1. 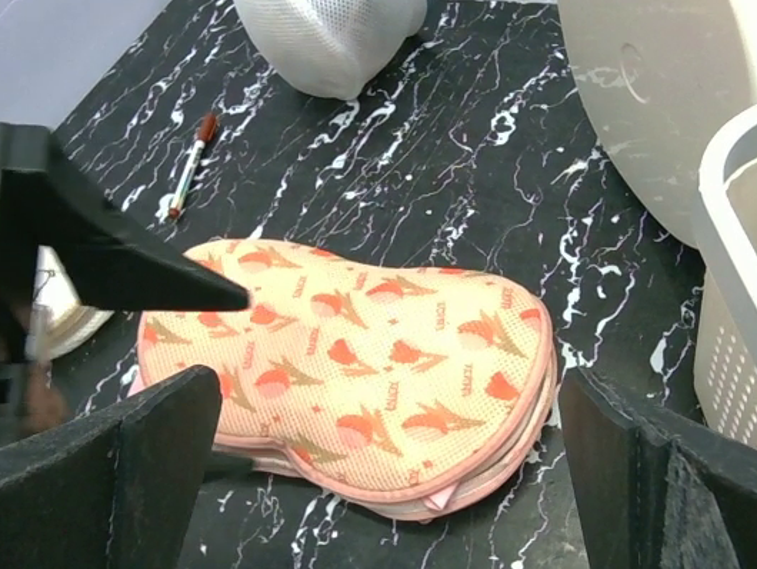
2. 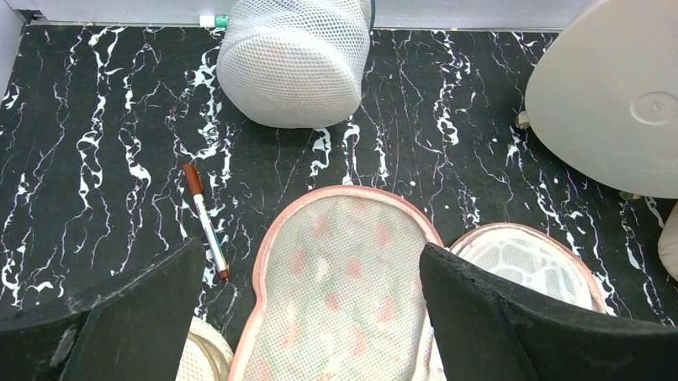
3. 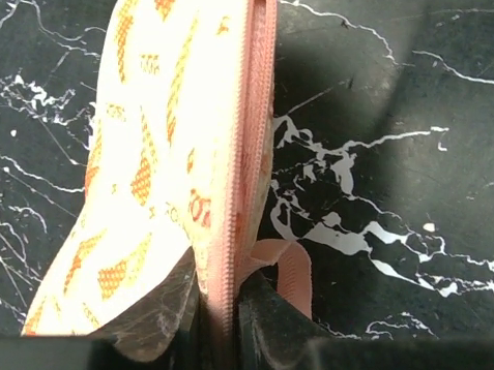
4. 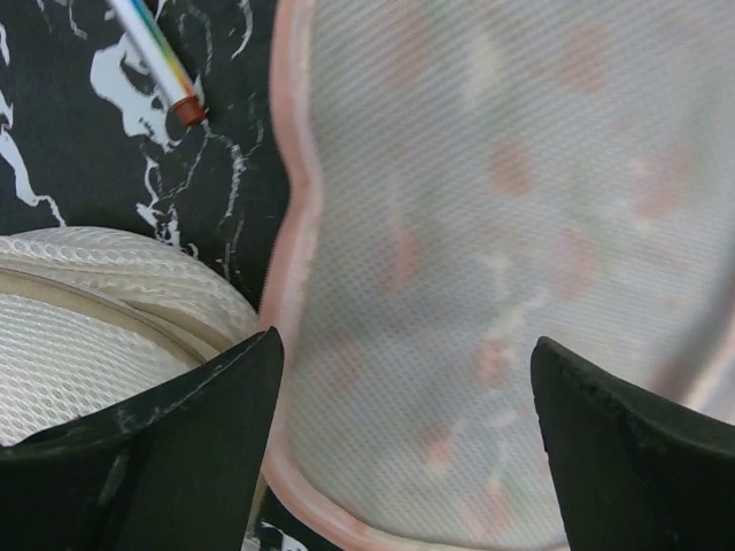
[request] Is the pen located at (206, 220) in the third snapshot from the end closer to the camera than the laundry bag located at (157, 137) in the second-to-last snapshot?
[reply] no
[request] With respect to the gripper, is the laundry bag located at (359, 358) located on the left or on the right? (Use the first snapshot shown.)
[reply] left
